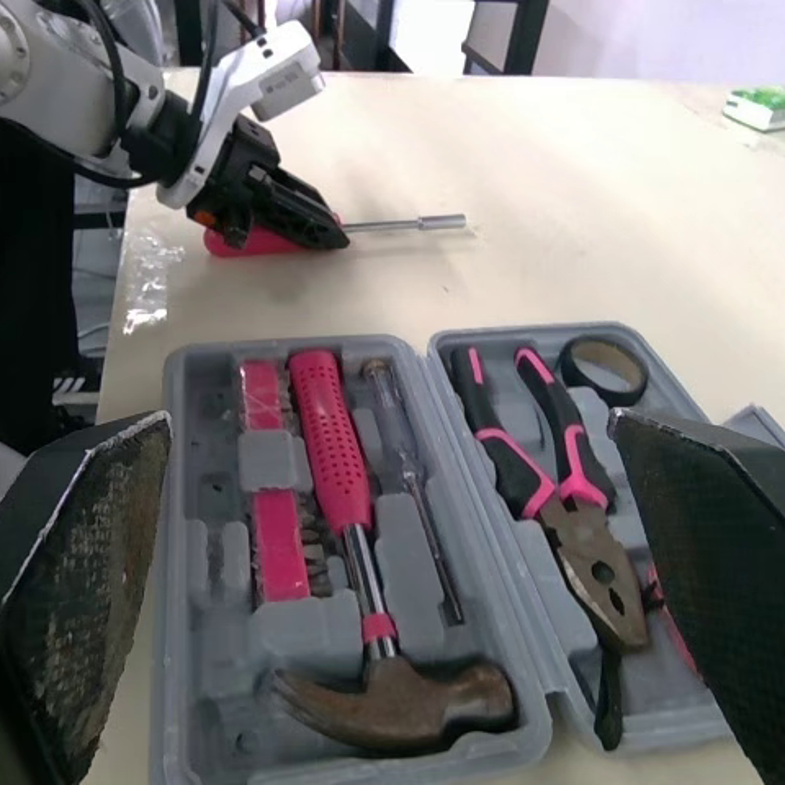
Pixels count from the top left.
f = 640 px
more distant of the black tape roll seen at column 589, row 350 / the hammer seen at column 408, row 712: black tape roll
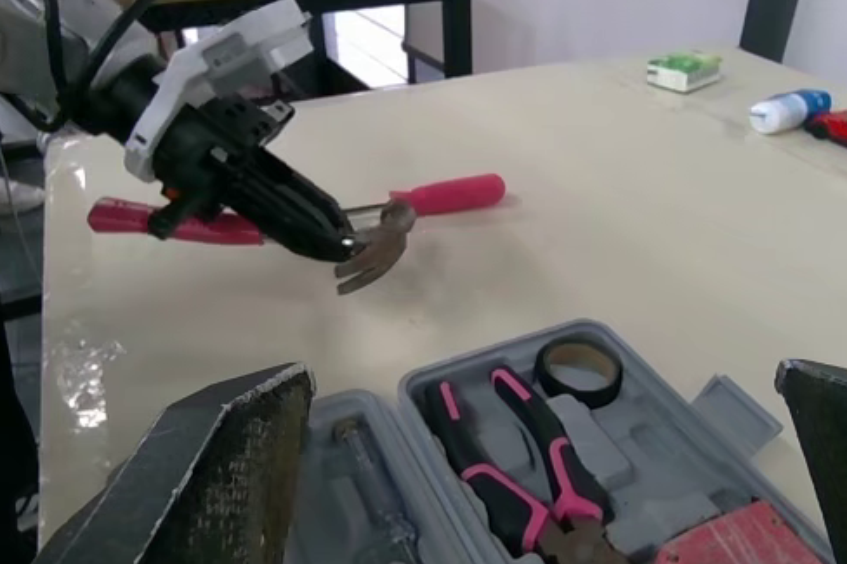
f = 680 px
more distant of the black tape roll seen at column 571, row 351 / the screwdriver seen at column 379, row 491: black tape roll
